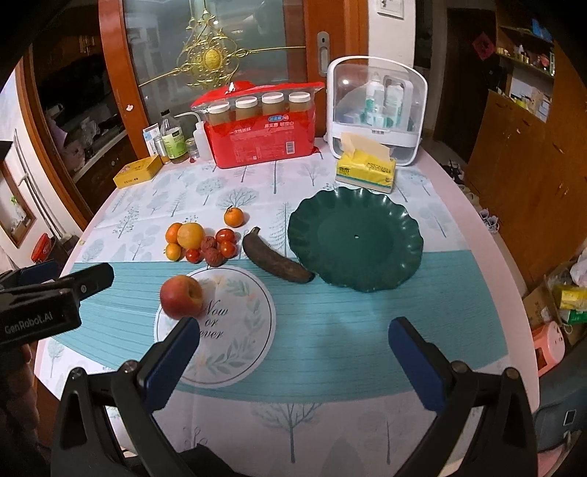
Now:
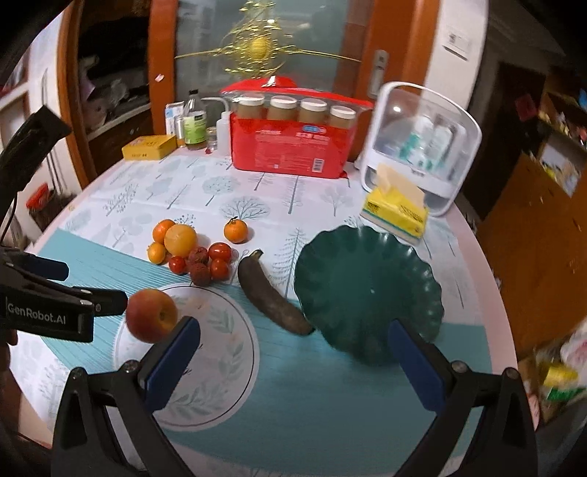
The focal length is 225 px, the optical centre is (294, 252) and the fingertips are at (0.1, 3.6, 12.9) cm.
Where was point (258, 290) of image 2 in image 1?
[262, 257]
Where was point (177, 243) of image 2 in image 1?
[189, 238]
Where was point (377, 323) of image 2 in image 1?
[365, 261]
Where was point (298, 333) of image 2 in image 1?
[301, 281]
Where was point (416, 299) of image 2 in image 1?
[396, 237]
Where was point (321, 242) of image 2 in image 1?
[304, 208]
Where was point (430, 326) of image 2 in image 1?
[411, 256]
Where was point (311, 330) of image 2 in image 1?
[311, 275]
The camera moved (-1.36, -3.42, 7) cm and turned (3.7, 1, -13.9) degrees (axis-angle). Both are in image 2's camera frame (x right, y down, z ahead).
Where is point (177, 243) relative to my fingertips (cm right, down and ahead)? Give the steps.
Same point in image 1: (189, 238)
Lens distortion: too large to triangulate
Estimated depth: about 29.8 cm
Right of the camera: about -17.2 cm
Down from the camera: about -1.4 cm
Offset = (right, down, depth) - fingertips = (-17.2, -1.4, 29.8) - (0.1, 3.6, 12.9) = (-17.3, -5.0, 16.9) cm
Between the fingers? no
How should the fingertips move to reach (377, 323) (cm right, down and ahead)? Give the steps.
Same point in image 1: (365, 261)
Lens distortion: too large to triangulate
Estimated depth: about 28.4 cm
Right of the camera: about 11.4 cm
Down from the camera: about 9.8 cm
Offset = (right, down, depth) - fingertips = (11.4, 9.8, 28.4) - (0.1, 3.6, 12.9) = (11.3, 6.2, 15.5) cm
Between the fingers? no
